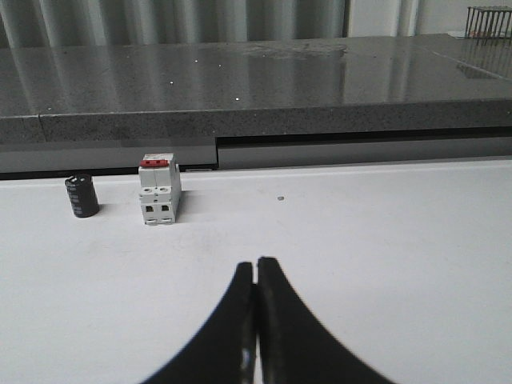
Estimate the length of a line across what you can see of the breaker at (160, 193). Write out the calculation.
Physical size ≈ 8.3 cm
Edge pixels: (159, 153), (161, 223)
Size in the image = sqrt((161 - 159)^2 + (223 - 153)^2) = 70 px
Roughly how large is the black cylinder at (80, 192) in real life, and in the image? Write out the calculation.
Physical size ≈ 5.2 cm
Edge pixels: (76, 174), (87, 216)
Size in the image = sqrt((87 - 76)^2 + (216 - 174)^2) = 43 px
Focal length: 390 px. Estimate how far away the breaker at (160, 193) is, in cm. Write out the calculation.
Depth = focal length * physical size / size in the image = 390 * 8.3 / 70 = 46.2 cm
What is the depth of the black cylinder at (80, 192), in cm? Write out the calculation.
Depth = focal length * physical size / size in the image = 390 * 5.2 / 43 = 47.2 cm
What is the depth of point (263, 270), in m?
0.106
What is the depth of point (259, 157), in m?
0.583
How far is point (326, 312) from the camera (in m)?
0.341
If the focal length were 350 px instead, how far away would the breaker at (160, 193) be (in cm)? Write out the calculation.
Depth = focal length * physical size / size in the image = 350 * 8.3 / 70 = 41.5 cm
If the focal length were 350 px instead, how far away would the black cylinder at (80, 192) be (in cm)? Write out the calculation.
Depth = focal length * physical size / size in the image = 350 * 5.2 / 43 = 42.3 cm
